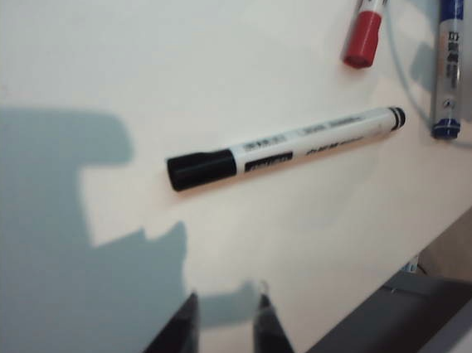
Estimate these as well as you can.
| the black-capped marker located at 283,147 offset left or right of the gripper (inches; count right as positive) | 0.7 |
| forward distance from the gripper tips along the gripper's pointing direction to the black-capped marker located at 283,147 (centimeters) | 10.9 |
